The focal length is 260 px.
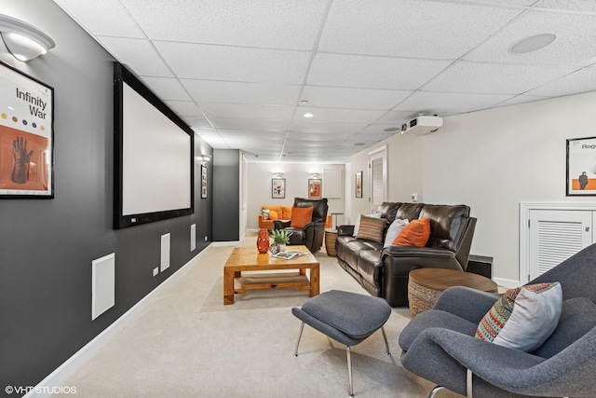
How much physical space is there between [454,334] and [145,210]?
2802mm

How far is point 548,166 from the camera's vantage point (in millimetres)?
3148

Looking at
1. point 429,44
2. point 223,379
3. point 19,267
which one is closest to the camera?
point 19,267

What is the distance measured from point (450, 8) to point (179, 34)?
1.81 metres

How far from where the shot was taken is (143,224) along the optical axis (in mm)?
2719

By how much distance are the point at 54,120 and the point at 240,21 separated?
132 centimetres

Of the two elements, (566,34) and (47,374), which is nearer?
(47,374)

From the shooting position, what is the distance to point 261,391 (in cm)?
158

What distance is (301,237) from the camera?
5.04m

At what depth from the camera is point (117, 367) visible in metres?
1.80

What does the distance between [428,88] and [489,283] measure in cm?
201

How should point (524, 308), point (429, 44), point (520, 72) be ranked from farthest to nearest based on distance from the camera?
point (520, 72)
point (429, 44)
point (524, 308)

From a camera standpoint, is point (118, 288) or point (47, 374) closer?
point (47, 374)

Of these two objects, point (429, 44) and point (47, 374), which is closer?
point (47, 374)

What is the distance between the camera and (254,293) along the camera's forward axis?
3188 millimetres

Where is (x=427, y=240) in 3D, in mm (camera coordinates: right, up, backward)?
(1546, -488, -3090)

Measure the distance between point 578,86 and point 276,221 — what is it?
17.1ft

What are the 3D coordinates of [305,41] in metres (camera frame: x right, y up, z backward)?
(0.06, 1.18, -1.95)

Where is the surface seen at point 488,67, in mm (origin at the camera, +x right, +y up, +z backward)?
(1726, 1190, -2354)

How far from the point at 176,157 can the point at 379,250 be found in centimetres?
305

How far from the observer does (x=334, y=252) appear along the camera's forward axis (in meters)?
5.07

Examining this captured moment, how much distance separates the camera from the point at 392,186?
498cm

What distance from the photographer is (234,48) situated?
2053mm
